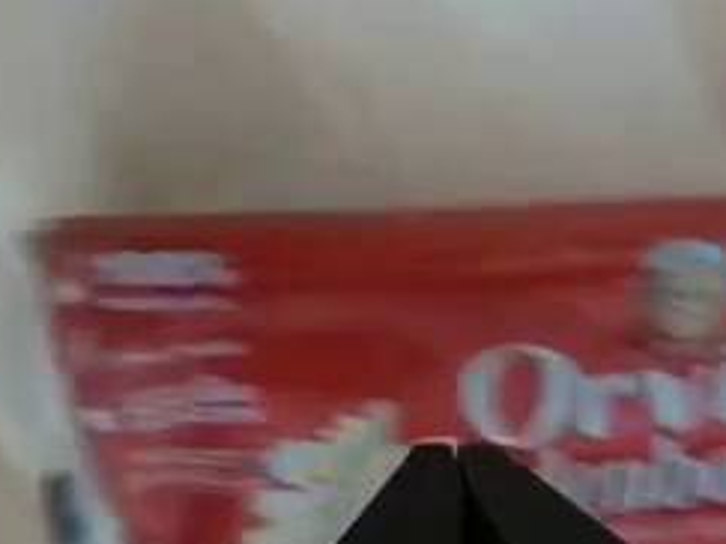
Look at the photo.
Question: Would you say the spot at (118, 165) sits under 11 cm away from the camera? (Y/N)
Answer: N

Question: Would you say the spot at (300, 285) sits under 30 cm away from the camera? (Y/N)
Answer: Y

Question: Would you say the spot at (339, 94) sits under 20 cm away from the camera? (Y/N)
Answer: Y

Question: Would you say the spot at (661, 144) sits under 8 cm away from the camera? (Y/N)
Answer: N

